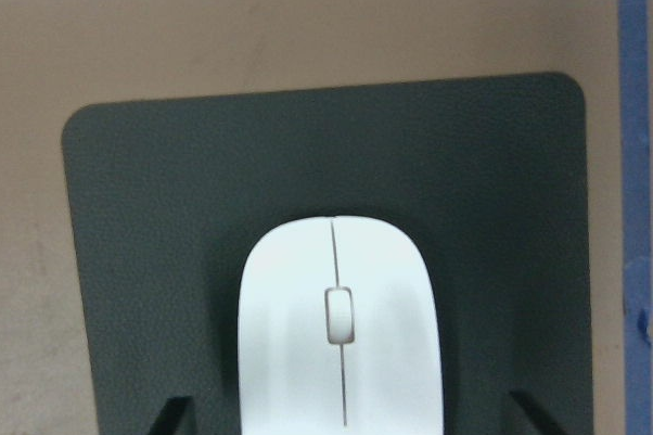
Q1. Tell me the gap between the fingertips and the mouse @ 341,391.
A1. Roughly 2.1 centimeters.

